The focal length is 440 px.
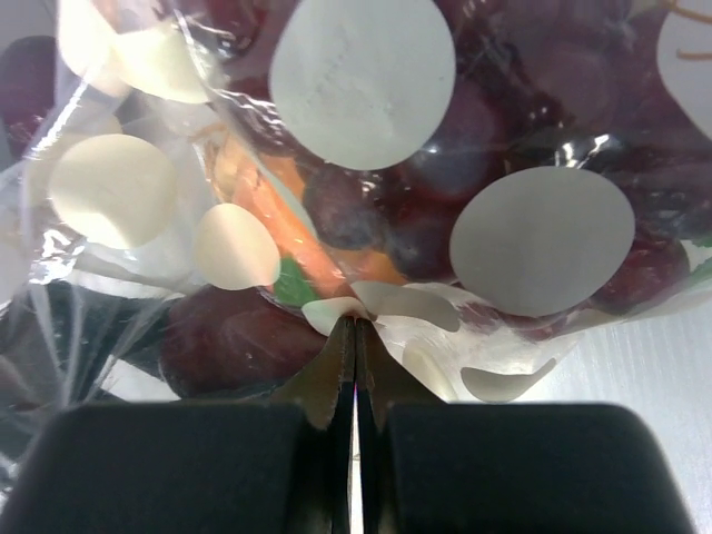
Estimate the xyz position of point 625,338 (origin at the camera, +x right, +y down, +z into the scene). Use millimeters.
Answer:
(92, 23, 150)

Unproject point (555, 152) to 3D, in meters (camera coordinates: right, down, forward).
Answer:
(0.032, -0.019, 0.071)

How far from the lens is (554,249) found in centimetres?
7.9

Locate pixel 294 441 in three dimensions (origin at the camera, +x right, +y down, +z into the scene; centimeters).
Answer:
(-0.5, 1.3, 3.4)

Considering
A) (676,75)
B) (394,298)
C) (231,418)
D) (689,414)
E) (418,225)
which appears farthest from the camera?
(689,414)

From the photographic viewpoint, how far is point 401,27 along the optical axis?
66mm

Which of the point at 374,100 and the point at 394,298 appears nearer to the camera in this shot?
the point at 374,100

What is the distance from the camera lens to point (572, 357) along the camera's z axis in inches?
6.38

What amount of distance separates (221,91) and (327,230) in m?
0.034

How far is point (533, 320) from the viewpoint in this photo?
0.298 feet

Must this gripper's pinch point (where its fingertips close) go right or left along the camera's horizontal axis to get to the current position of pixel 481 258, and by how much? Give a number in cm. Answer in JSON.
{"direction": "right", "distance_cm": 2.5}

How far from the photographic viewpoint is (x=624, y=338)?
0.494 ft

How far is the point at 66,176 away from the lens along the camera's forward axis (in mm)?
120

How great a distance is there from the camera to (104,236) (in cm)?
13.0

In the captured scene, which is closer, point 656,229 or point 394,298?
point 656,229

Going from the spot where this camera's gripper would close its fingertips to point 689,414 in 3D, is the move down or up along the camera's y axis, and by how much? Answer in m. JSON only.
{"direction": "down", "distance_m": 0.029}

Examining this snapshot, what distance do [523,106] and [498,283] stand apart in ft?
0.109

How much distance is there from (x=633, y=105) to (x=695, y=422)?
5.21 inches

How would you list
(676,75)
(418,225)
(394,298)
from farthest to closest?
(394,298) → (418,225) → (676,75)

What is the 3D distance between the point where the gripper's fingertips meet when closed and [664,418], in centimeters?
11.3

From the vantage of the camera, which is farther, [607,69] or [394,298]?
[394,298]

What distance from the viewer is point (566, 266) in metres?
0.080

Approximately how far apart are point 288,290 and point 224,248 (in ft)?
0.080

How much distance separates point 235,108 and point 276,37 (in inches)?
0.62

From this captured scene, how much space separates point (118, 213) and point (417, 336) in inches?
3.75

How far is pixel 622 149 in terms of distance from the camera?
0.226 ft

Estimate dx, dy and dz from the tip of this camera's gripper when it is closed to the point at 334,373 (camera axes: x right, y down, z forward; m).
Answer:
(-0.004, 0.003, -0.054)
